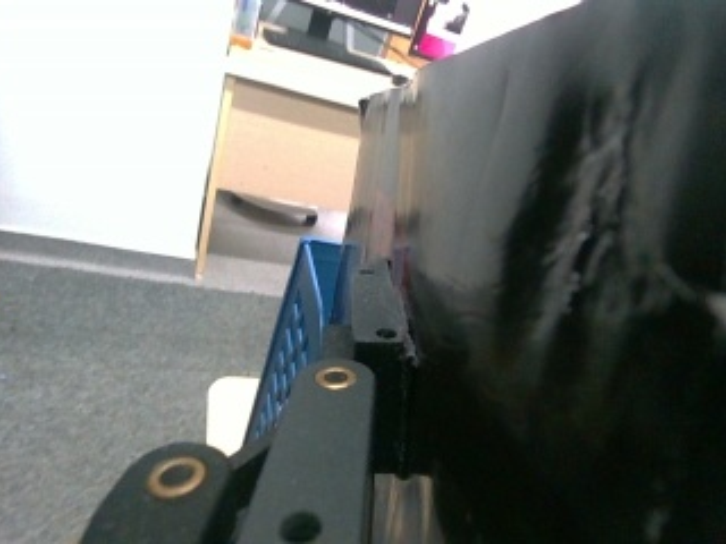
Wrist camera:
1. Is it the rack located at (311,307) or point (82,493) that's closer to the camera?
The rack located at (311,307) is nearer.
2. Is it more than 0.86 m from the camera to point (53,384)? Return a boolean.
True
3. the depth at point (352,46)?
Its depth is about 1.87 m.
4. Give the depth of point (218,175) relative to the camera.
It's roughly 1.49 m from the lens.
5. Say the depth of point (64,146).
1.31 m or so.
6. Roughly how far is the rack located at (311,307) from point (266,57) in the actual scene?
Approximately 1.32 m.
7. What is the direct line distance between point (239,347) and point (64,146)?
0.73 m
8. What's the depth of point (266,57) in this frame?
Point (266,57) sits about 1.38 m away.
